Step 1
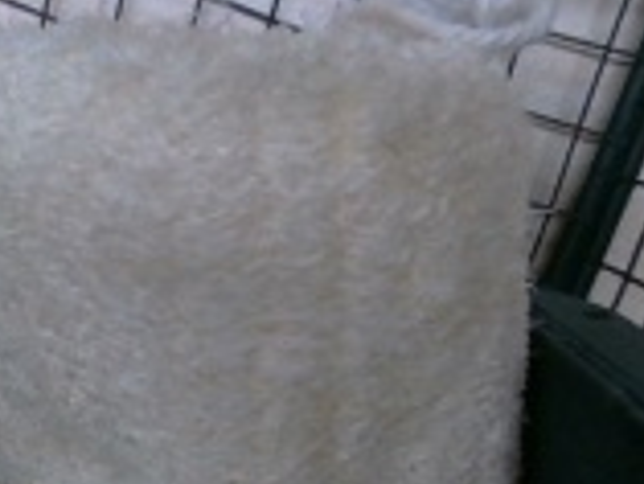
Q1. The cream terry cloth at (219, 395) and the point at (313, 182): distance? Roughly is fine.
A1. Somewhere around 19 mm.

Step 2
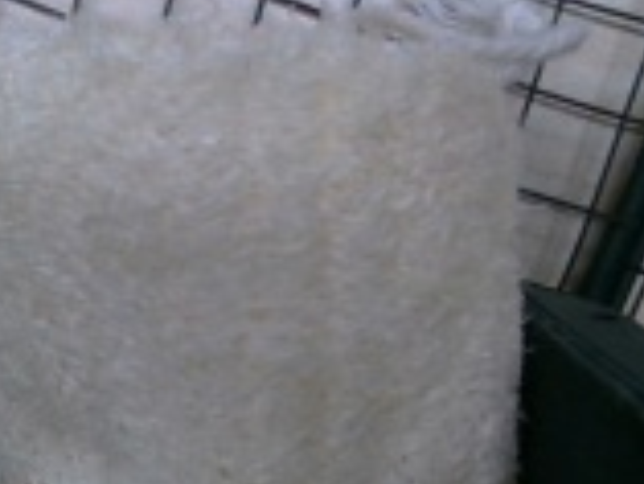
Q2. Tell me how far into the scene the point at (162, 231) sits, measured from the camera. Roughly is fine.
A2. Approximately 71 mm.

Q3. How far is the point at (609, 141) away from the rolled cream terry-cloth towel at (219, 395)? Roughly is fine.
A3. They're about 81 mm apart.

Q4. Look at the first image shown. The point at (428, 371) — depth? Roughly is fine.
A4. I'd say 81 mm.

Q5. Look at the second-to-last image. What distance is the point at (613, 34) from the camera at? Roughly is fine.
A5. Estimated at 150 mm.

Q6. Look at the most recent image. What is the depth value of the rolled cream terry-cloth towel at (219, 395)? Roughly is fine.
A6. The rolled cream terry-cloth towel at (219, 395) sits about 74 mm away.

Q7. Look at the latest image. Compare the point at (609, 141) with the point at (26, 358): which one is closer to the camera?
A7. I'd say the point at (26, 358).

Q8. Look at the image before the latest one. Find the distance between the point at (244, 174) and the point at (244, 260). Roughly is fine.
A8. Estimated: 7 mm.

